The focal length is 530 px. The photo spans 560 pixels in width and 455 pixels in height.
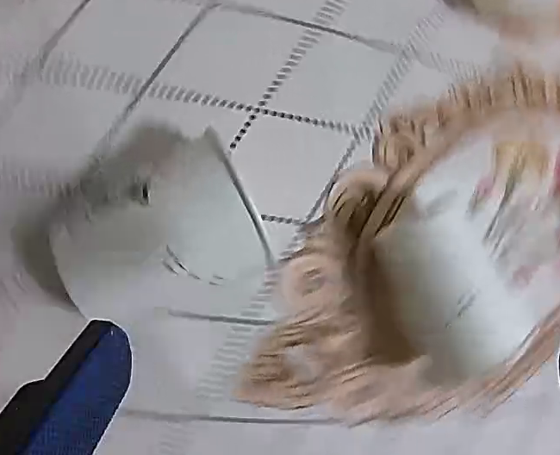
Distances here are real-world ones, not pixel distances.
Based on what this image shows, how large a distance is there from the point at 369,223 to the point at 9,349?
209 mm

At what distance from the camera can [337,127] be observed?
0.953 feet

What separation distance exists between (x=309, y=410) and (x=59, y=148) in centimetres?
19.5

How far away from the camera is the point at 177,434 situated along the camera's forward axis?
27.3 cm

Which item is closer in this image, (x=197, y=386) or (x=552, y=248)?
(x=197, y=386)

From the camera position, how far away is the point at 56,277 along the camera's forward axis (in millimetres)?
253

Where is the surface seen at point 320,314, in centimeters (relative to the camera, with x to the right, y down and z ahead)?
(2.2, 4.9, 29.2)

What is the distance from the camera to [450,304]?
262 mm

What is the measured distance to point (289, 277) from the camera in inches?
11.27

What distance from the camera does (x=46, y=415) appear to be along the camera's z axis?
3.32 inches

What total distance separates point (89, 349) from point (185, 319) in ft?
0.557

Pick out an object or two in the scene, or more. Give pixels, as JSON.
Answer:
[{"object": "light paper cup", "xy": [167, 227]}]

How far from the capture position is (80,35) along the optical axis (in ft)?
0.821

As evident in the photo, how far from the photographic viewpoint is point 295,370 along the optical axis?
289 millimetres

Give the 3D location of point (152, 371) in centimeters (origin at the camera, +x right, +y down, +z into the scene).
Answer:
(-6.8, 7.6, 26.8)

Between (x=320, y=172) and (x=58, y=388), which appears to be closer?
(x=58, y=388)

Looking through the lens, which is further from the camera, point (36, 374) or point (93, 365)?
point (36, 374)

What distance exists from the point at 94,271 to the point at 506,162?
256 millimetres
